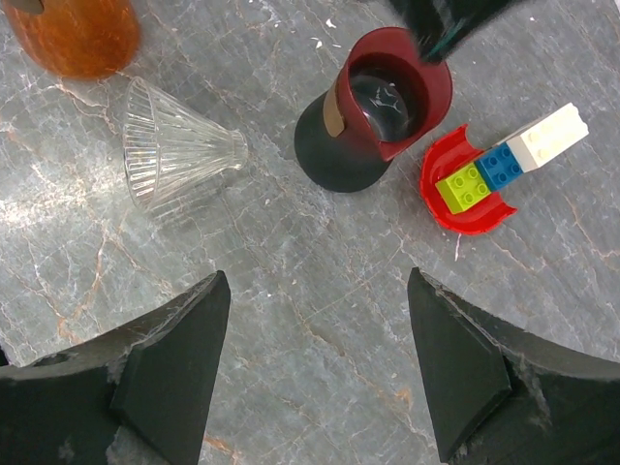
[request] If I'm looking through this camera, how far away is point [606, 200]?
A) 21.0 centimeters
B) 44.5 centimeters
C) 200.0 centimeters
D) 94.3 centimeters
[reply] B
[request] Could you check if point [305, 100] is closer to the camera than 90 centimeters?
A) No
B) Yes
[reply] B
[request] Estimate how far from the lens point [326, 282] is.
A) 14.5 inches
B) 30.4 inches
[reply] A
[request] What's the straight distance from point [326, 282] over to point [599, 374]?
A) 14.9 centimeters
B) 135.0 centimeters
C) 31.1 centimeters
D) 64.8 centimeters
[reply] C
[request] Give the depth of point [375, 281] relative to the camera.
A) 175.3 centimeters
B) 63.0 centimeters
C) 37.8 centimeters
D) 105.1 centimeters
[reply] C
